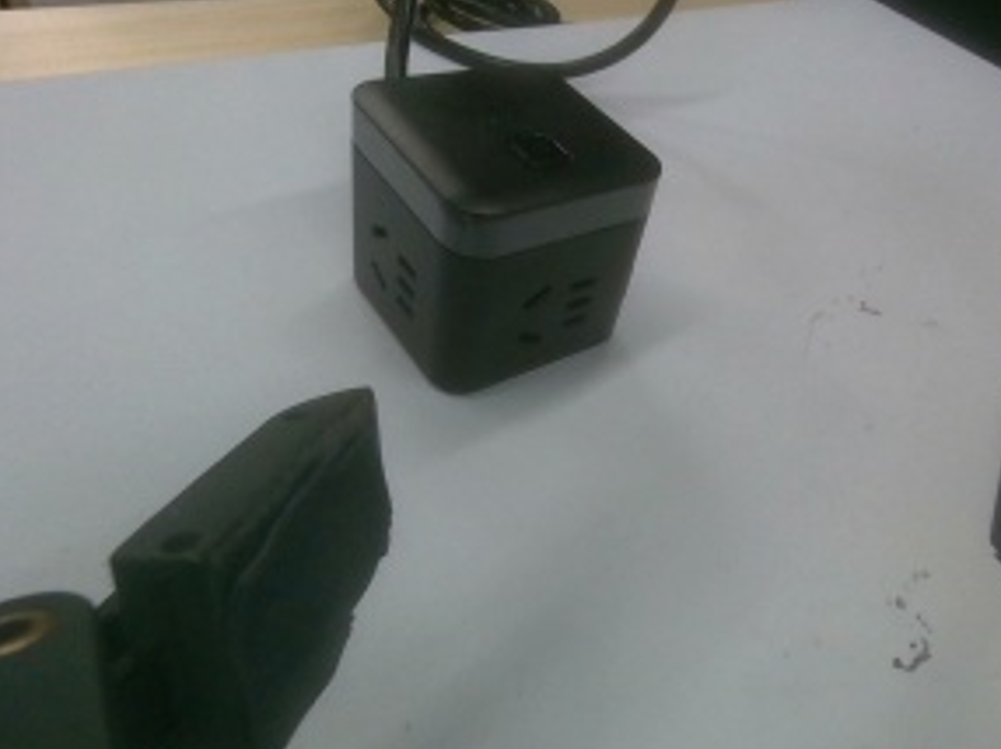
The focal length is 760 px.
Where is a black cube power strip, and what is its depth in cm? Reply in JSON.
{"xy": [505, 229], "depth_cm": 16.4}
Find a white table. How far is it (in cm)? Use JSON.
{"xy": [85, 257], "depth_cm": 20.2}
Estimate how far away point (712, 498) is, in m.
0.192
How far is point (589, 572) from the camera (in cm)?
16.9
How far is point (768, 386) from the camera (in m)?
0.227
